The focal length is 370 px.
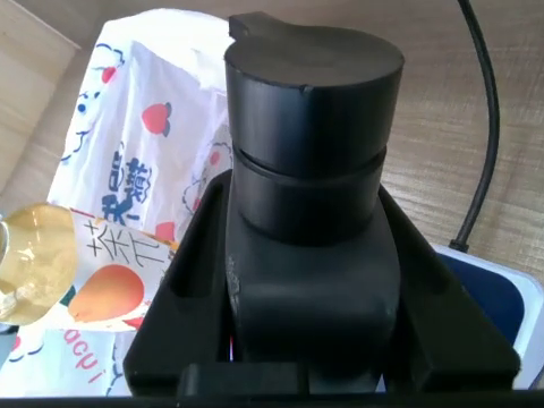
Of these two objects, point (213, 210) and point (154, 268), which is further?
point (154, 268)

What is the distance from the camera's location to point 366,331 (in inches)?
2.99

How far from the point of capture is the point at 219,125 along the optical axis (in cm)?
34.3

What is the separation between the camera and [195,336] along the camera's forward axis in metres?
0.071

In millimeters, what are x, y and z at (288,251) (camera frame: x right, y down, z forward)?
(4, 10, 80)

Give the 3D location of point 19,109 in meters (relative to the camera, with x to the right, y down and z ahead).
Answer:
(-0.446, -0.168, 0.632)

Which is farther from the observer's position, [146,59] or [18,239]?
[146,59]

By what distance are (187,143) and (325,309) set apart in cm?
28.7

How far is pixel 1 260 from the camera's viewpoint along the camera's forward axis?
0.182 meters

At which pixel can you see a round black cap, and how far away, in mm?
(312, 125), 64 mm

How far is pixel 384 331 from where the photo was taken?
77 millimetres

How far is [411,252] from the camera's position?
3.62 inches

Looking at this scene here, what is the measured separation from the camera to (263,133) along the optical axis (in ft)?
0.222

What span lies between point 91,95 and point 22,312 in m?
0.169

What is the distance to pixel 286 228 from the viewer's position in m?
0.078

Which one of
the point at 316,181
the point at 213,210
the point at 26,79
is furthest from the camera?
the point at 26,79

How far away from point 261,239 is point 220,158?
0.273 meters

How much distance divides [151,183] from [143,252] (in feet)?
0.334
